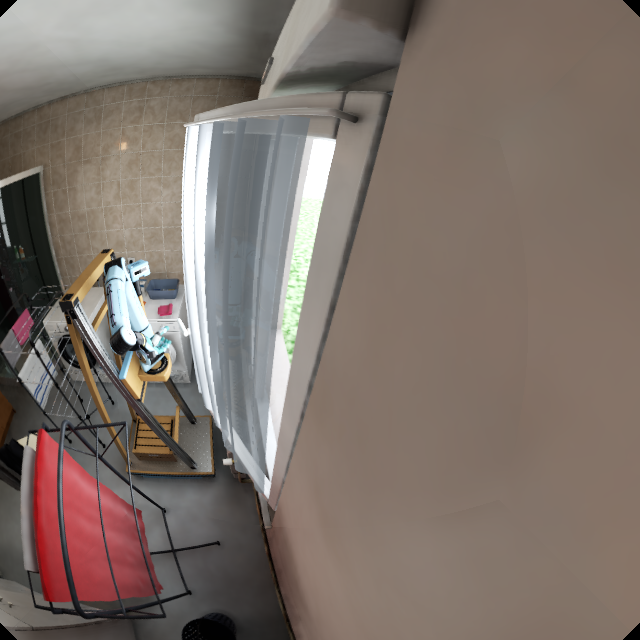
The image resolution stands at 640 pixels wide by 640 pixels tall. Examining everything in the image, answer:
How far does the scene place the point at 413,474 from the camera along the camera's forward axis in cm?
13.2

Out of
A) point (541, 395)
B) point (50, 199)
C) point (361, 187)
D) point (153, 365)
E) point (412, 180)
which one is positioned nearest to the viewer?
point (541, 395)

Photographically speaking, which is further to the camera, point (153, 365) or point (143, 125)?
point (143, 125)

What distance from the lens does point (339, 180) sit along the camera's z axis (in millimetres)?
250

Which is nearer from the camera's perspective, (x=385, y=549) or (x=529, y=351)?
(x=529, y=351)

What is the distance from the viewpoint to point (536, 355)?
0.07m

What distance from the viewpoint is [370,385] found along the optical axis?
7.33 inches

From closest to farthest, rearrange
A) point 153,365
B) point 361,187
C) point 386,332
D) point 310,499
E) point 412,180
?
point 412,180
point 386,332
point 361,187
point 310,499
point 153,365

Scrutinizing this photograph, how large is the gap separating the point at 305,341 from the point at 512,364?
1.025 feet

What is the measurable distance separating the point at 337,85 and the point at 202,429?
2.34 metres

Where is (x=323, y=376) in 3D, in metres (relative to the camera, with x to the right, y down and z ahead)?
(0.004, 0.061, 0.282)

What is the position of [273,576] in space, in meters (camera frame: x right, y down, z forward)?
(-0.307, 1.696, 1.150)

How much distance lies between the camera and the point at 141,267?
107.2cm

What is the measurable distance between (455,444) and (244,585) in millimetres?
2173

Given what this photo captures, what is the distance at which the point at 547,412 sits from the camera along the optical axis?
0.209 feet

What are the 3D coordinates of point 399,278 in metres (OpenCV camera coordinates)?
(0.048, -0.025, 0.153)

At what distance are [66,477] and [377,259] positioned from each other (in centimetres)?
128.8

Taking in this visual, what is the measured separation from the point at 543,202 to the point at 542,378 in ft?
0.20

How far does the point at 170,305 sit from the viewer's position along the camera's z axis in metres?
2.05

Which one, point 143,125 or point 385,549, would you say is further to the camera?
point 143,125

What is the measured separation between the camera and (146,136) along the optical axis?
157.3 cm

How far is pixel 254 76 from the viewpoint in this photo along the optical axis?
1.50 metres

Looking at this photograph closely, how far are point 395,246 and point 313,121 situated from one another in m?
0.21
